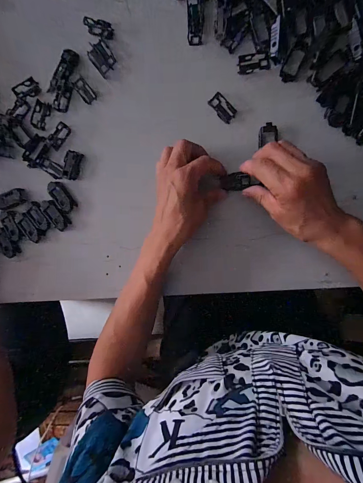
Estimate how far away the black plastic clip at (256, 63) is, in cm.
33.0
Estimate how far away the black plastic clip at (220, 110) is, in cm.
33.8
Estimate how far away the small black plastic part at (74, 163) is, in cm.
36.9
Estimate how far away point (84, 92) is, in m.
0.364
